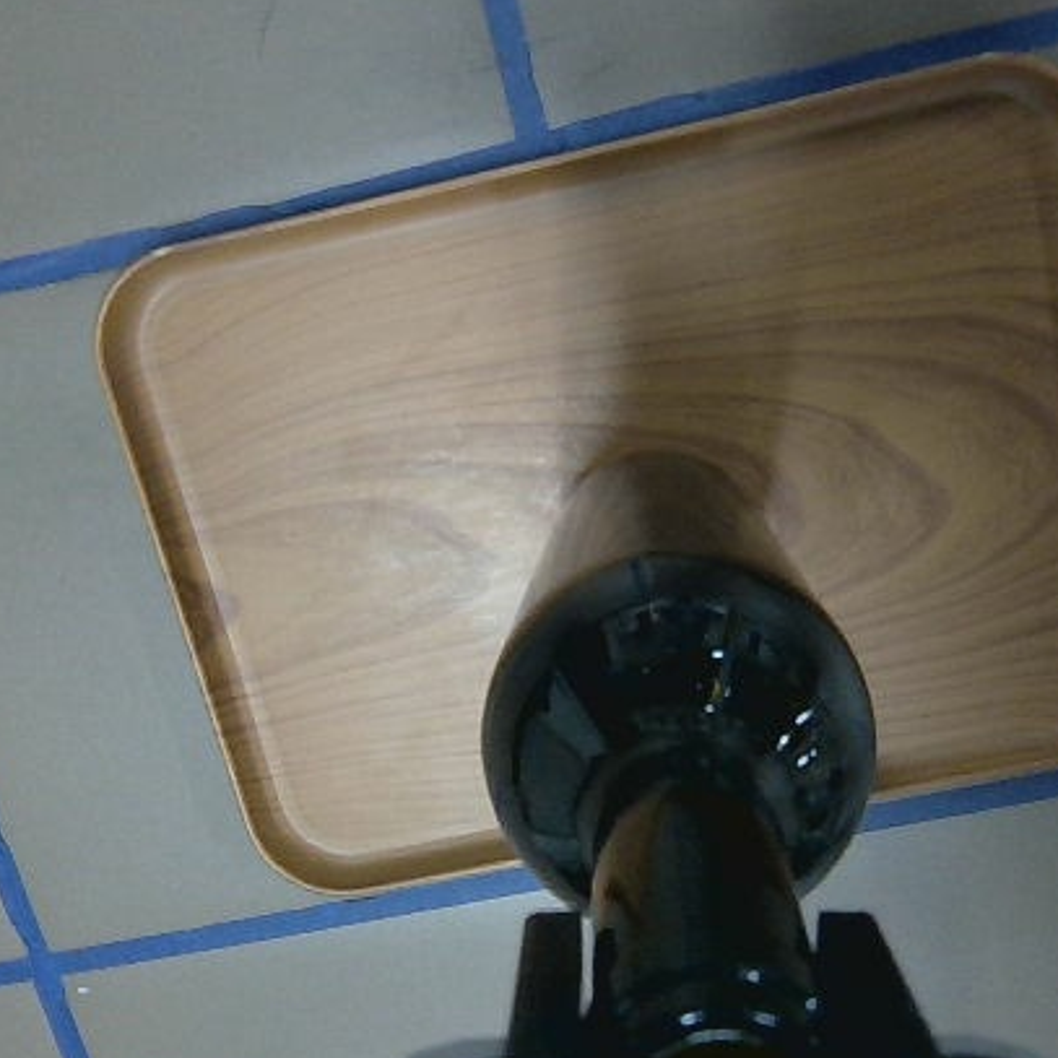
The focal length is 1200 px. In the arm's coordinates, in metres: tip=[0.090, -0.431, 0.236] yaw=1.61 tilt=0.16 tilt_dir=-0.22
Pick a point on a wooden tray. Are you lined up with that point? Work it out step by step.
Wooden tray: at (843, 297)
Spot straight below the gripper: (671, 544)
Gap right in the image ≈ 0.053 m
Gap up in the image ≈ 0.079 m
Image right, in the arm's axes = (cos(yaw), sin(yaw)) = (cos(1.61), sin(1.61)) = (-0.039, 0.999)
Image up, in the arm's axes = (-sin(yaw), cos(yaw)) = (-0.999, -0.039)
Move = gap right * image right + gap up * image up = 0.053 * (-0.039, 0.999) + 0.079 * (-0.999, -0.039) = (-0.081, 0.050) m
Target = tip + move = (0.090, -0.431) + (-0.081, 0.050) = (0.009, -0.381) m
Length of the move = sqrt((-0.081)^2 + 0.050^2) = 0.095 m
Lined up (within 0.02 m)? 0.095 >= 0.02, so no
